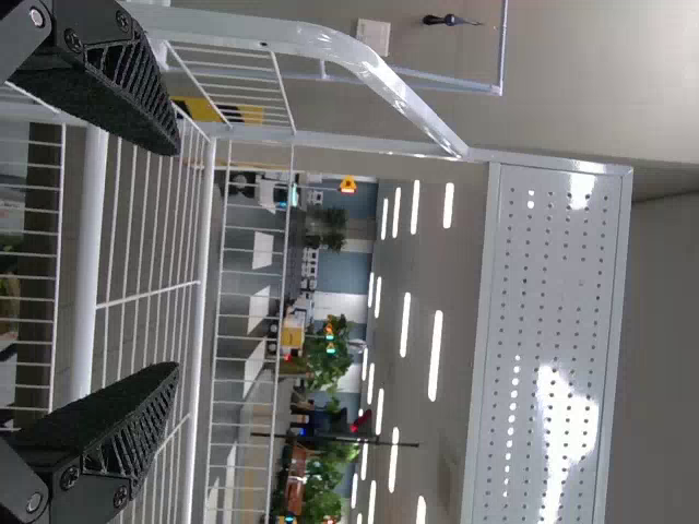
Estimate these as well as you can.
If I'm looking through this camera, how far away is point column 667, row 164?
(A) 3 ft
(B) 5 ft
Answer: (B)
Measure how far point column 380, row 33 and point column 683, row 105 are from each other. A rough figure will do.
Answer: 4 ft
What's the depth to point column 683, row 105?
(A) 5 ft
(B) 11 ft
(C) 24 ft
Answer: (A)
